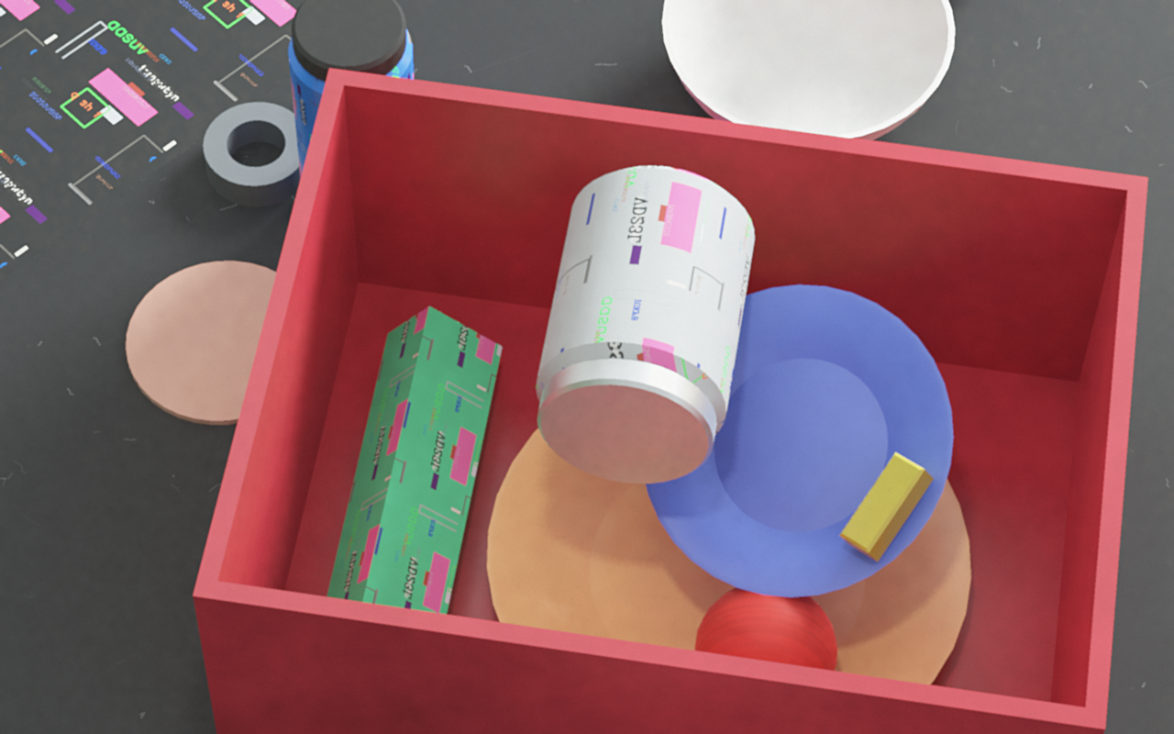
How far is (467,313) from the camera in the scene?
171.3 centimetres

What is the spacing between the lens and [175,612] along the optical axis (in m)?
1.614

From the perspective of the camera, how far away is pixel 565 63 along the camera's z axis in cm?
181.1

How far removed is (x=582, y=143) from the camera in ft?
5.226

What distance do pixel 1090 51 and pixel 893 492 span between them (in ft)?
1.331

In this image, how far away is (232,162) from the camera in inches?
68.73

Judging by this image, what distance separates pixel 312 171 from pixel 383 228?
0.423 ft

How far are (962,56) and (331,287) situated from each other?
16.07 inches

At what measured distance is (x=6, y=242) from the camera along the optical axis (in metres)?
2.557

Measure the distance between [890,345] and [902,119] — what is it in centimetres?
21.7

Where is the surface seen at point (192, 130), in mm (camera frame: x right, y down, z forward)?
(-318, -190, 2621)

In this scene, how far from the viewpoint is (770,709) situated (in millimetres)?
1428

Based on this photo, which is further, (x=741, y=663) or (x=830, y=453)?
(x=830, y=453)

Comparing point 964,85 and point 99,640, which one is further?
point 964,85

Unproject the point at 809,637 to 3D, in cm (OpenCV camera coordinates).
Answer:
(10.5, 12.7, 153.2)

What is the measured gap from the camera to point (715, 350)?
1.490 meters

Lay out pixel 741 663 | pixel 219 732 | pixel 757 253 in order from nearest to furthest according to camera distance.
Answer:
pixel 741 663, pixel 219 732, pixel 757 253
